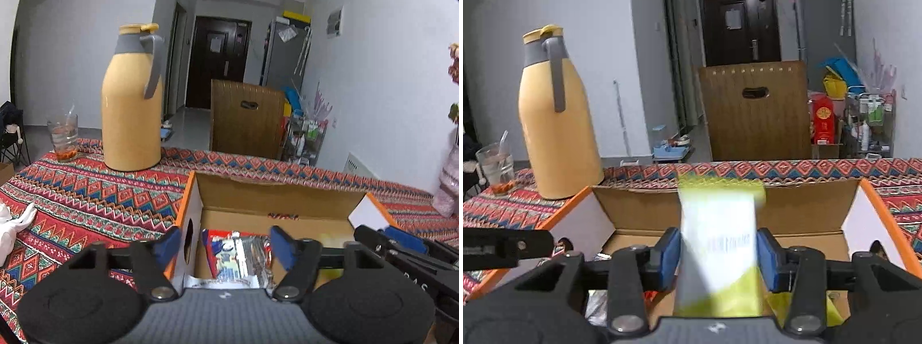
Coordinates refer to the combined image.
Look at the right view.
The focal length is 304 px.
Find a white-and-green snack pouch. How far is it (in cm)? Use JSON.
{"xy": [719, 238], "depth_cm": 12.4}
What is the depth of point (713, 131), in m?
1.068
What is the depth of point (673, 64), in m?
3.484
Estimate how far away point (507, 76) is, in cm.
285.7
